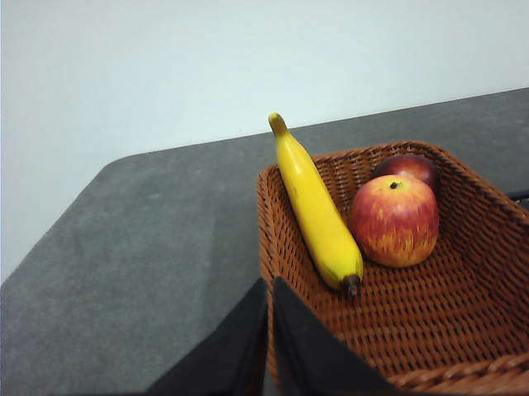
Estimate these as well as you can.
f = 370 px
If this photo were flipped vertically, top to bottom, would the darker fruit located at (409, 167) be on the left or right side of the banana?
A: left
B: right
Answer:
B
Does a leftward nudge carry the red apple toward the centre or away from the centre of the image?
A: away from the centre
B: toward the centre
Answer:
B
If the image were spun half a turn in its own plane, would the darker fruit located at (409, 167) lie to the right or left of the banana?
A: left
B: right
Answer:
A
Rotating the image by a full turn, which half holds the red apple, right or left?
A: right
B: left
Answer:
A
